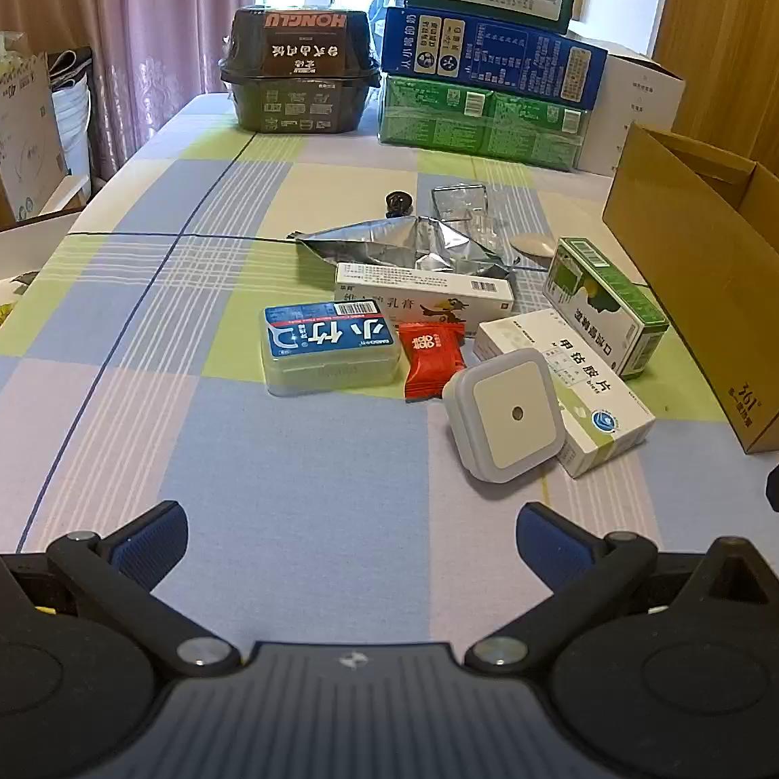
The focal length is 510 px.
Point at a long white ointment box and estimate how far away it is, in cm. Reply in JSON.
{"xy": [425, 294], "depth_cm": 34.1}
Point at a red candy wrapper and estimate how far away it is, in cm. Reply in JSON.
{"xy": [429, 358], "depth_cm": 31.6}
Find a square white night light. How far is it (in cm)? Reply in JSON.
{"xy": [504, 414], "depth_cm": 26.2}
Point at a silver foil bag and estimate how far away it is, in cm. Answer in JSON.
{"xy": [404, 246], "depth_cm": 38.3}
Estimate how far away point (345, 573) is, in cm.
23.9
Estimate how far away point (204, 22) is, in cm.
123.1
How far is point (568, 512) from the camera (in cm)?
26.7
